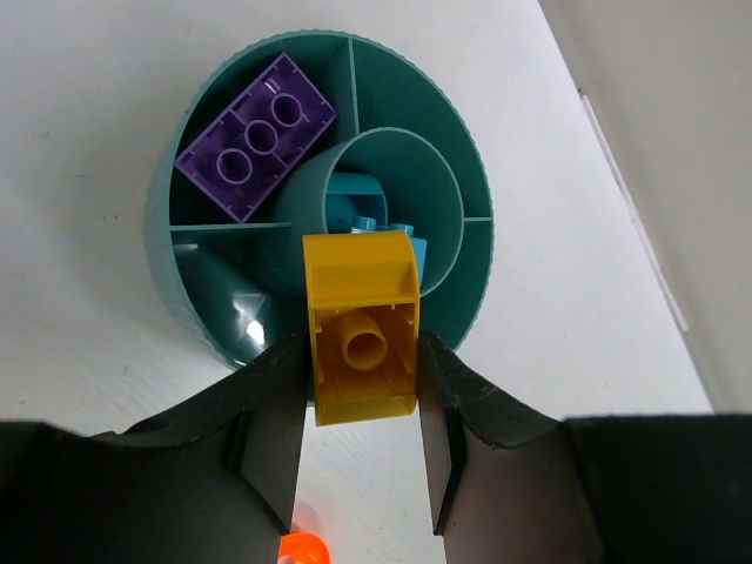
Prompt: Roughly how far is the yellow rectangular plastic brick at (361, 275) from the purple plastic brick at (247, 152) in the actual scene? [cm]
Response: My estimate is 7.2 cm.

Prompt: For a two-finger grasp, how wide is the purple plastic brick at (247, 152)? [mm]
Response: Maybe 31 mm.

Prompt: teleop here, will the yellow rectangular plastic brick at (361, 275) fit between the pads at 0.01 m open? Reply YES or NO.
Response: NO.

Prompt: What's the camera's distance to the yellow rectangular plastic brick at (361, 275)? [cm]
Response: Maybe 13.5 cm.

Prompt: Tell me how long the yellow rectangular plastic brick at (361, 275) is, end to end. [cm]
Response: Somewhere around 5.8 cm.

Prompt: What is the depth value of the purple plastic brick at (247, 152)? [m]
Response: I'd estimate 0.169 m.

